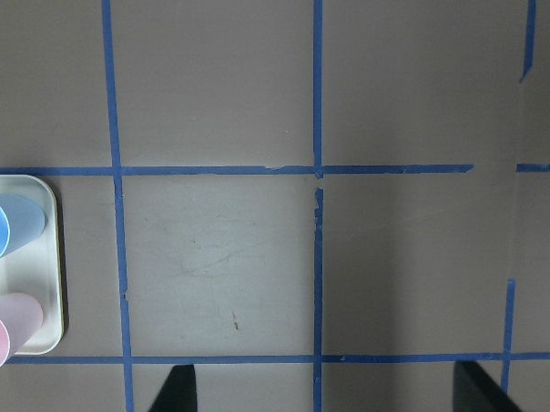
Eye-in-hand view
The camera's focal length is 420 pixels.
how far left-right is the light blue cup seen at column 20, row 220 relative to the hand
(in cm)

Left: 30.0 cm.

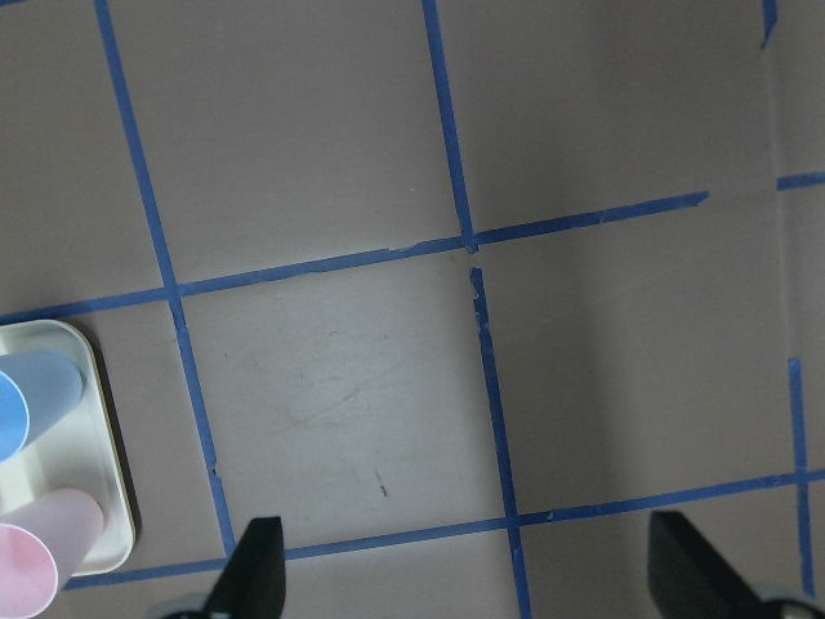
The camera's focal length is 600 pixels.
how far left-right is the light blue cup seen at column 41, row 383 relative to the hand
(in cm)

Left: 28.5 cm.

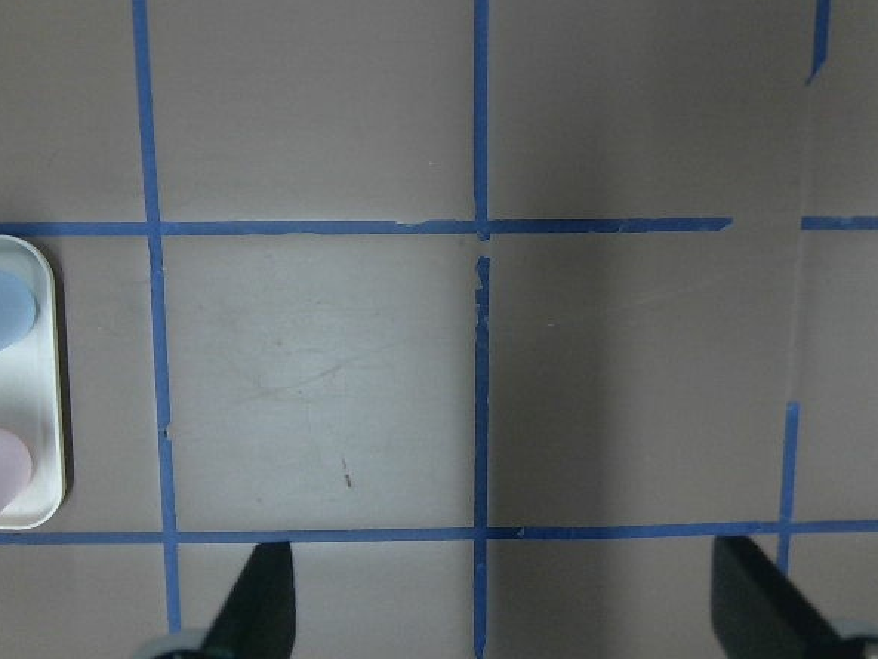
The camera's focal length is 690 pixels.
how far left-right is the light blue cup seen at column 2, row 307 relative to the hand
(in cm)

Left: 30.9 cm.

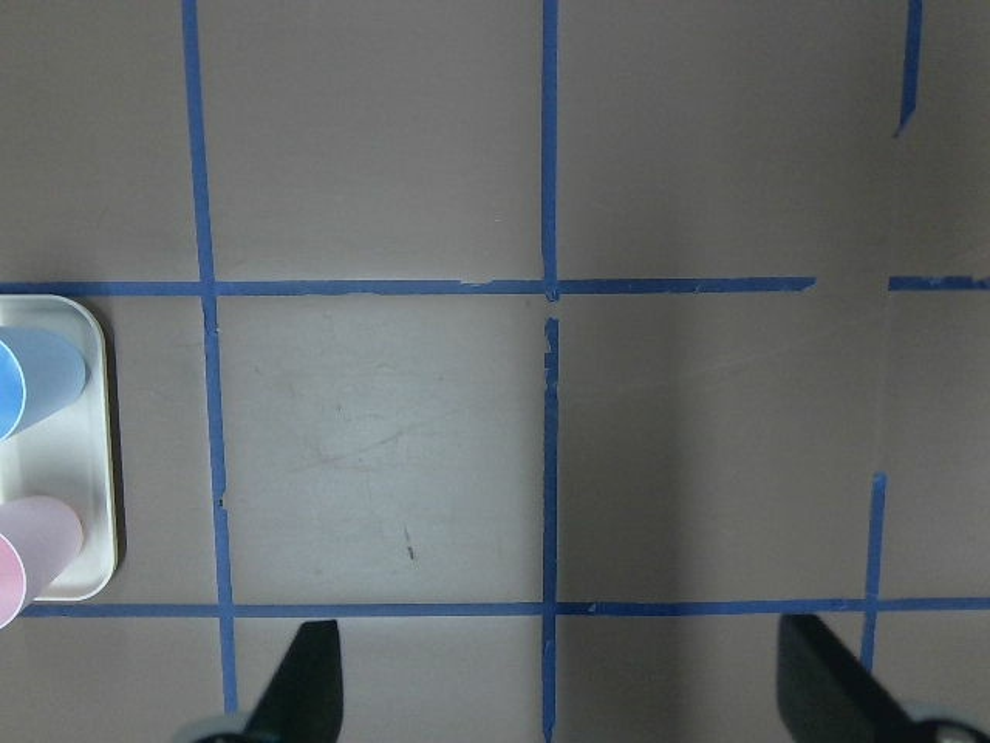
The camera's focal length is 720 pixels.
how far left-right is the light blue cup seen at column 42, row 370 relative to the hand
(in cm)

Left: 29.9 cm.

